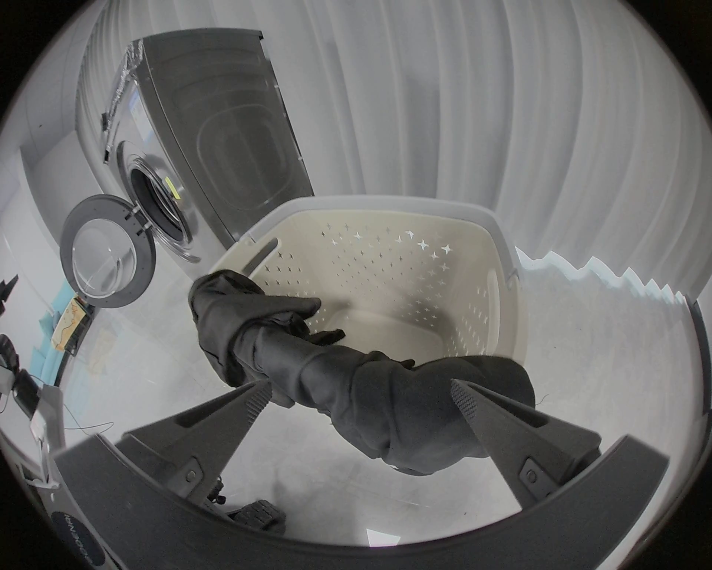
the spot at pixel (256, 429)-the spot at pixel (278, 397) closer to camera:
The spot at pixel (278, 397).
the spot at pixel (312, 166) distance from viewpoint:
60.0cm.
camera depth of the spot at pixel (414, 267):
35.6cm.
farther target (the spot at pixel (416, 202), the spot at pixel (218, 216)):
The spot at pixel (218, 216).
